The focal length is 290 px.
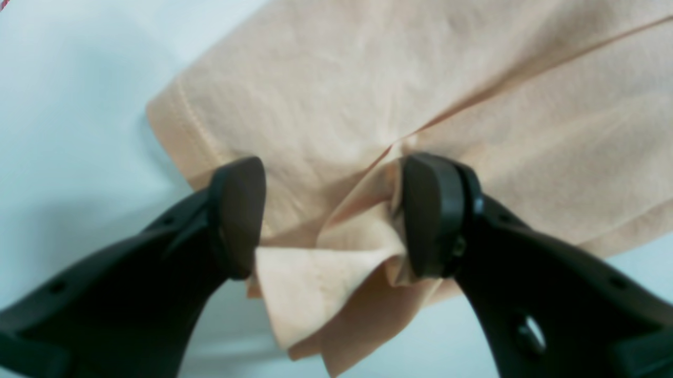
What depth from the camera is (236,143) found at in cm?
10.6

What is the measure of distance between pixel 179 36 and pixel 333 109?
0.253ft

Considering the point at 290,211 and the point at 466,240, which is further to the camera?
the point at 290,211

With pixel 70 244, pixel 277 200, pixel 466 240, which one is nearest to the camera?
pixel 466 240

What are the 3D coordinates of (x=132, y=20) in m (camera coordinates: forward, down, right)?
(0.122, -0.074, -0.091)

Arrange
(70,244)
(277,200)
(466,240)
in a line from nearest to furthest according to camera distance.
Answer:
(466,240), (277,200), (70,244)

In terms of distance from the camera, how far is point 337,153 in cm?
10.7

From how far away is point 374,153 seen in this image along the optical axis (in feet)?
0.351

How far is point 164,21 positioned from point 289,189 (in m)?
0.090

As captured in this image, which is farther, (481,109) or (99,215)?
(99,215)

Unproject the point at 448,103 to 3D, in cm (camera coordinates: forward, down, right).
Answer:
(10.6, -3.3, 3.9)

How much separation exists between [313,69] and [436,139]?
0.052 metres

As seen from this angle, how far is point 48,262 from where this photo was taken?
0.161 metres

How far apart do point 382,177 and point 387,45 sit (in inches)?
1.81

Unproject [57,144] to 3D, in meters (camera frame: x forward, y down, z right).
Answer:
(0.142, -0.024, -0.144)

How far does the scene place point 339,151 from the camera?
0.106 metres

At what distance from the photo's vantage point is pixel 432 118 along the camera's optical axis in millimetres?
107

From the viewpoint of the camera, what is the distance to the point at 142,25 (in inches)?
4.80

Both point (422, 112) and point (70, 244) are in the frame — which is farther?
point (70, 244)

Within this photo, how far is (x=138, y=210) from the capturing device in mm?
148

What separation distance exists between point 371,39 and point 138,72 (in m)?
0.106

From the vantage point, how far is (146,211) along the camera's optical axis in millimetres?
148
